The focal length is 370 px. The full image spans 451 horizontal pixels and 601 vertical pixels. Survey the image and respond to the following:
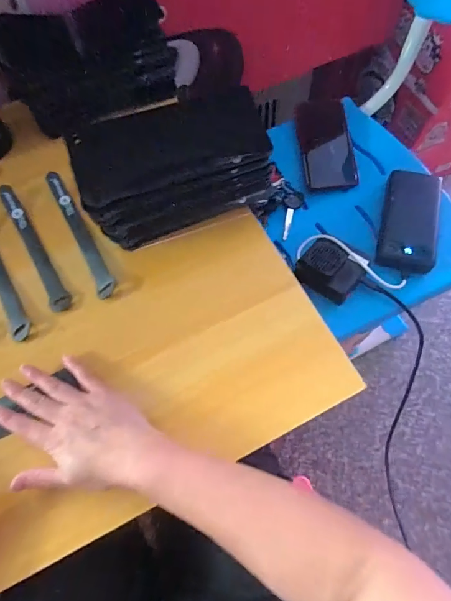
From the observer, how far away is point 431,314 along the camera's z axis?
926 mm

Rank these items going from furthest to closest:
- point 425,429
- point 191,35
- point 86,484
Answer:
point 425,429 > point 191,35 > point 86,484

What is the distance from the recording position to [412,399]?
2.753 feet

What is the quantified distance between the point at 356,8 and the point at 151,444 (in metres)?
1.016

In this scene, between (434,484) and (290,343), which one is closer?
(290,343)

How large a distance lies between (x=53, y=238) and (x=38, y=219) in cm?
3.9

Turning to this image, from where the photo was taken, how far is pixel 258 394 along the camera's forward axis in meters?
0.380

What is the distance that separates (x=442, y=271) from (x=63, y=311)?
0.497m

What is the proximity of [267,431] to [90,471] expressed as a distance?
0.542 ft

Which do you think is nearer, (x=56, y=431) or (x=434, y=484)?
(x=56, y=431)

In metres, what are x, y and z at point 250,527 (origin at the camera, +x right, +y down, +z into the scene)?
(0.020, 0.184, 0.303)

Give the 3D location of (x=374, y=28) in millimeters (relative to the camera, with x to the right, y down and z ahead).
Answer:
(360, -660, 875)

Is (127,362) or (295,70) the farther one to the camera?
(295,70)

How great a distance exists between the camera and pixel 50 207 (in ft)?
1.575

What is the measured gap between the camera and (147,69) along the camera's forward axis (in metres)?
0.534

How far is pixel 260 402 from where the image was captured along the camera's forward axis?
0.377 m

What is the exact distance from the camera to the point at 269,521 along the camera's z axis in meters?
0.303

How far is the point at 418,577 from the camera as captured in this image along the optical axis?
256 mm

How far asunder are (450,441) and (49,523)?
807 mm

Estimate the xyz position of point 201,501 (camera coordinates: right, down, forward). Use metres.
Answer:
(-0.020, 0.168, 0.313)

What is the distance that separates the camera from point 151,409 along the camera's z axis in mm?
370

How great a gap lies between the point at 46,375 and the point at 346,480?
2.209 feet

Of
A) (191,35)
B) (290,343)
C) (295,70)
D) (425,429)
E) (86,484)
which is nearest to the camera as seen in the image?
(86,484)
